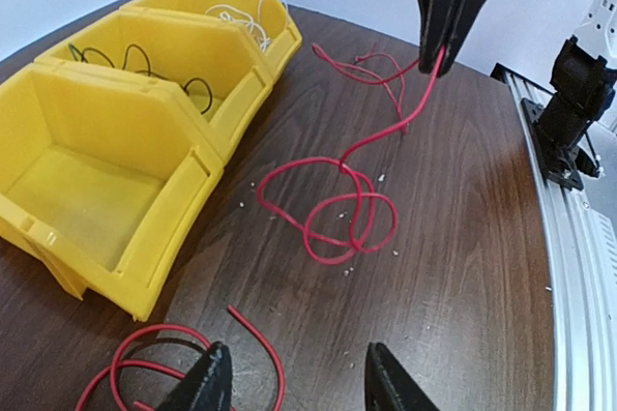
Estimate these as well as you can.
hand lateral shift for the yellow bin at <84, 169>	Left by 7 in.
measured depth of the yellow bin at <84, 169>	10 in.
